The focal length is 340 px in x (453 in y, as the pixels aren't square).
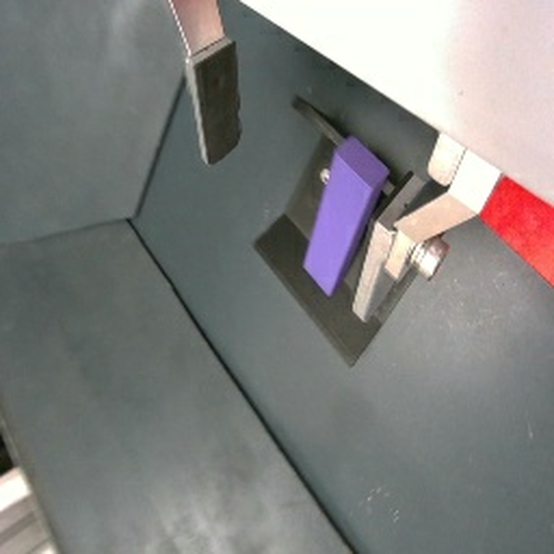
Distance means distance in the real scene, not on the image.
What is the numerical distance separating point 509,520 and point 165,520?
299 mm

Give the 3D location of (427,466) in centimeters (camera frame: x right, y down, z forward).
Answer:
(13.4, 12.2, 28.7)

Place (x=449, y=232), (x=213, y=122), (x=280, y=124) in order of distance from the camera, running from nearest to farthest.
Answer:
(x=213, y=122)
(x=449, y=232)
(x=280, y=124)

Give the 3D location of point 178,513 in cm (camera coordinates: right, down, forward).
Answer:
(-9.1, 17.6, 33.1)

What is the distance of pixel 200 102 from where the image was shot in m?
0.15

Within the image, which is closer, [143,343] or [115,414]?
[115,414]

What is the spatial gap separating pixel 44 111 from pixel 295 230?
0.30 m

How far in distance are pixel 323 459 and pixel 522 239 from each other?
0.23 m

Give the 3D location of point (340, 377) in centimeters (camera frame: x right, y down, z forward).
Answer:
(6.7, 7.2, 32.1)

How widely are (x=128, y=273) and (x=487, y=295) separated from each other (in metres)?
0.38

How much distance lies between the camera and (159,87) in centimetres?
37.7

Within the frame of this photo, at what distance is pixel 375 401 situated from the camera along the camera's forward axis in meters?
0.30

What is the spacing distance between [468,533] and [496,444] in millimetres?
64

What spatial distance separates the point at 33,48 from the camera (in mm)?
348

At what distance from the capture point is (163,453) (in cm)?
34.9

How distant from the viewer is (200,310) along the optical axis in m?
0.40

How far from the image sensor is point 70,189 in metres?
0.42

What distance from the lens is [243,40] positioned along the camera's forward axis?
0.34 m

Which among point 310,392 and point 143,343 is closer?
point 310,392

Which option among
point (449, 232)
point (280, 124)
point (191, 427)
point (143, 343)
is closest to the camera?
point (449, 232)

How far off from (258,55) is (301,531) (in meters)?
0.35

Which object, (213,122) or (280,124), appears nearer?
(213,122)

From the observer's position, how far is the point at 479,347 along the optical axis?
0.851ft
